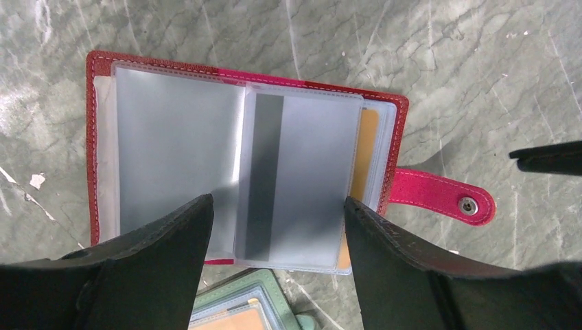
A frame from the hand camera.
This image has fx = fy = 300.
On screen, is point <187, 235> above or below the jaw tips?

Point <187, 235> appears below the jaw tips in the image.

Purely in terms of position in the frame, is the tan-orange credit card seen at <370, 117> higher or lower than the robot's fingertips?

The tan-orange credit card seen at <370, 117> is higher in the frame.

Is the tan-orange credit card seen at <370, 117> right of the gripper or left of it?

Right, as far as I can tell.

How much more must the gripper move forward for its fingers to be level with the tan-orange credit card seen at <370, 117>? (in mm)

28 millimetres in the pointing direction.

